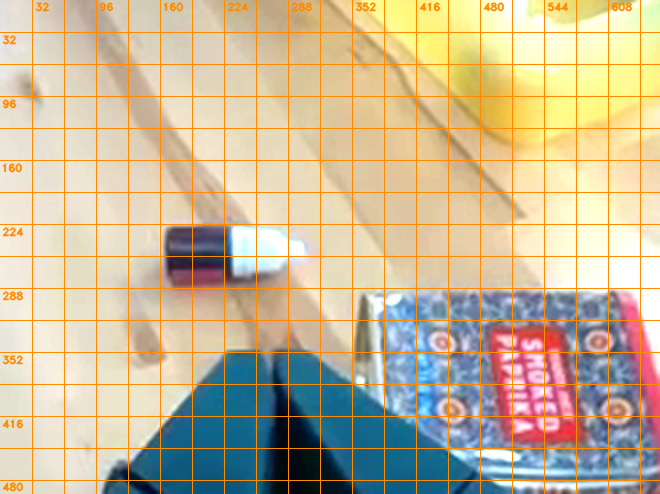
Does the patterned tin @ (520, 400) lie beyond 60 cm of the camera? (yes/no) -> no
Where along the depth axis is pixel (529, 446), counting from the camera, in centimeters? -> about 27.7 cm
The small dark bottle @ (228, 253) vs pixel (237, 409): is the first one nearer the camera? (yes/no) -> no
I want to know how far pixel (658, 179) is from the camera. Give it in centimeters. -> about 40.4 cm
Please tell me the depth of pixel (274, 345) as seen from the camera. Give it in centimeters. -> about 34.6 cm
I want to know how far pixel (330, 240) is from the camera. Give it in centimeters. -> about 37.6 cm
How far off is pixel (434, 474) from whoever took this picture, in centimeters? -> about 7.8 cm
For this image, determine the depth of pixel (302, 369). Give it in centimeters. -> about 10.2 cm
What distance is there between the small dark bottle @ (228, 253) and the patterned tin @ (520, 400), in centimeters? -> about 11.6 cm
